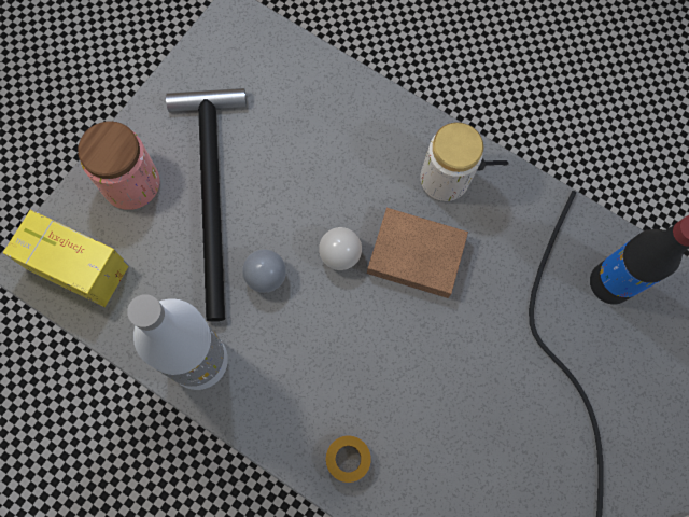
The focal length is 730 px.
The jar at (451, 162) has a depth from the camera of 91.1 centimeters.
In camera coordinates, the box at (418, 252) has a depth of 96.8 centimeters.
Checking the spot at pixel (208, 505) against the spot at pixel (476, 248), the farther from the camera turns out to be the spot at pixel (208, 505).
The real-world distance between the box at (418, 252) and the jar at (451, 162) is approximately 13.1 centimeters.
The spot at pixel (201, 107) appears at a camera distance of 102.3 centimeters.
